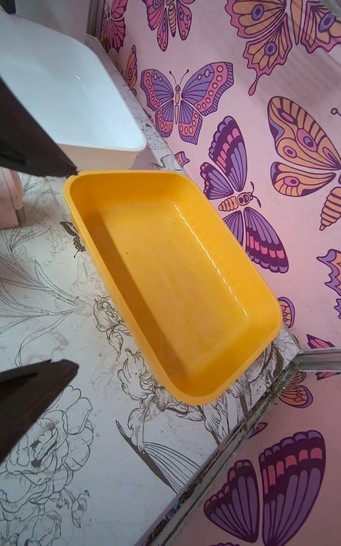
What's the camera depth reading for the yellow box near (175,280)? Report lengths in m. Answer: 0.356m
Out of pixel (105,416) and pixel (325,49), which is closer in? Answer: pixel (105,416)
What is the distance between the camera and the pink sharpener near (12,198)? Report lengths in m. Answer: 0.232m
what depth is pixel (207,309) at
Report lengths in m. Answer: 0.358m
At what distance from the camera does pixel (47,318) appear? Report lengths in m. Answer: 0.250m
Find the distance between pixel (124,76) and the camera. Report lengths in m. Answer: 0.648m
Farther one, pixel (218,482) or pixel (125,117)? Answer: pixel (125,117)
